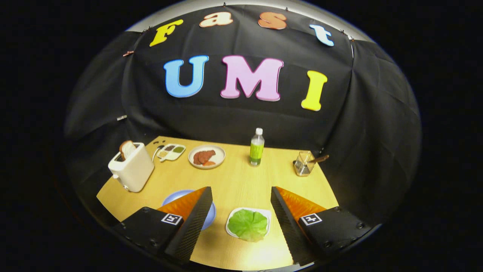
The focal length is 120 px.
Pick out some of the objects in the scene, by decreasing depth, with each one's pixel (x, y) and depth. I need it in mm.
1. colorful letter sign: [311, 102]; 687 mm
2. white round plate: [220, 156]; 677 mm
3. colorful letter sign: [173, 87]; 660 mm
4. brown meat slice: [205, 156]; 640 mm
5. colorful letter sign: [266, 74]; 608 mm
6. green plastic bottle: [257, 141]; 543 mm
7. clear glass container: [302, 167]; 537 mm
8. blue plate: [211, 214]; 343 mm
9. green lettuce leaf: [249, 226]; 305 mm

